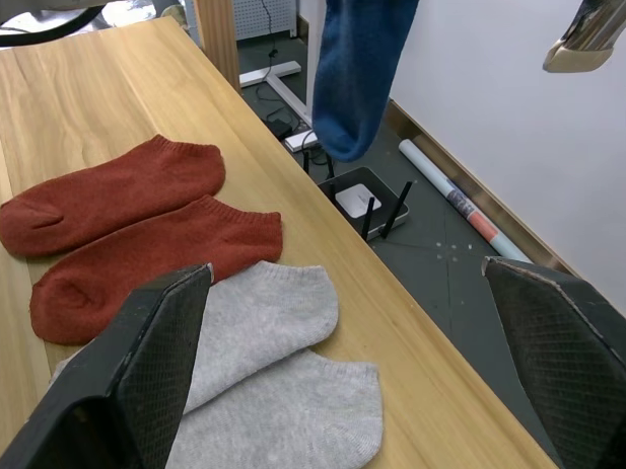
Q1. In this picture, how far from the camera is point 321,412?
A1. The range from the camera to point 321,412 is 0.234 m.

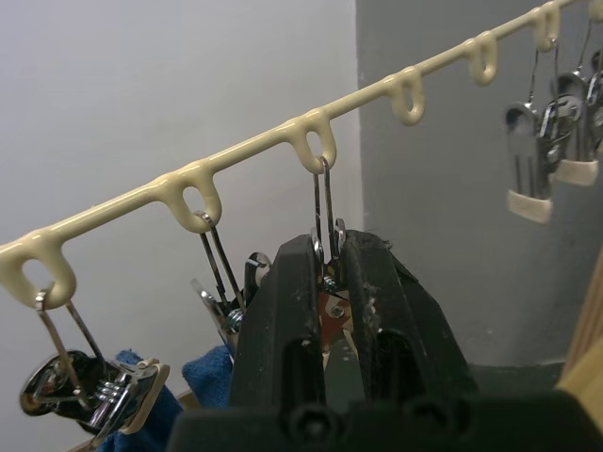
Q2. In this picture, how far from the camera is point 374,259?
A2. The range from the camera to point 374,259 is 0.085 m.

